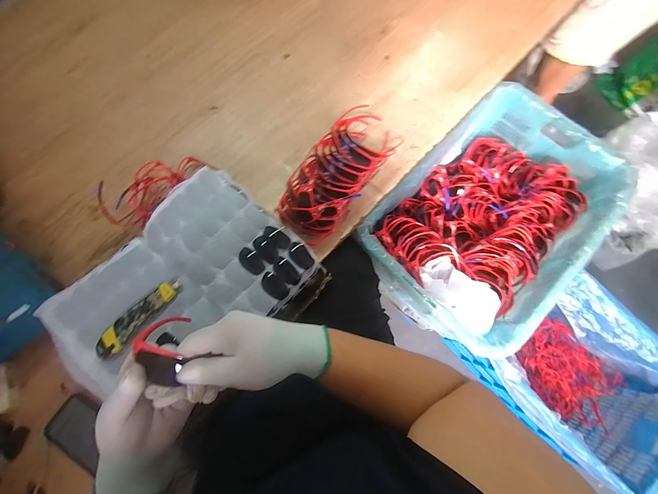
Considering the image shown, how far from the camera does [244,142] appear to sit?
0.690 meters

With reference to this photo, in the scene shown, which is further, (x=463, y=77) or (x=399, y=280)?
(x=463, y=77)

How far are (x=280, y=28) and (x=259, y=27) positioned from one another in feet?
0.193

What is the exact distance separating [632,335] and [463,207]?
0.813 metres

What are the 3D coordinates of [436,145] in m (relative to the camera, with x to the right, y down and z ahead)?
(0.275, -0.258, 0.704)

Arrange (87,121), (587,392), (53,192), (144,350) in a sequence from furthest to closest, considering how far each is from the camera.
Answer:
(587,392), (87,121), (53,192), (144,350)

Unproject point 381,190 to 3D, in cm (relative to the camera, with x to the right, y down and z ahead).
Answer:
(12.4, -13.3, 65.6)

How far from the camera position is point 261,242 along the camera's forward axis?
0.522m

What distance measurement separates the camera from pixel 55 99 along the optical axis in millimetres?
715

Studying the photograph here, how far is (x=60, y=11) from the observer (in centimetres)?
74.4

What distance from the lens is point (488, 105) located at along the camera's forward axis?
0.806 m

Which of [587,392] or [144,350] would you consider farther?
[587,392]

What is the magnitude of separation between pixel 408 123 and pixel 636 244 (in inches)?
44.92

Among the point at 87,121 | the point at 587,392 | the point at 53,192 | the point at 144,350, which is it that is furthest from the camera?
the point at 587,392

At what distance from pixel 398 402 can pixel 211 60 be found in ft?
2.956

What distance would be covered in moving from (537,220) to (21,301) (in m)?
1.181

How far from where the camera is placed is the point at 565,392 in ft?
3.809

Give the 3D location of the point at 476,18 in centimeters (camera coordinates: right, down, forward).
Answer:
(43.0, -66.4, 80.3)

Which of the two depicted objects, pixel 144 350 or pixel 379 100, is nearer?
pixel 144 350

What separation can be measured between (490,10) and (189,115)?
91.3cm

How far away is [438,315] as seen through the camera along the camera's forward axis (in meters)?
0.626

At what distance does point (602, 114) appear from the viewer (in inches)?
58.83

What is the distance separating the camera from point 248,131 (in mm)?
699
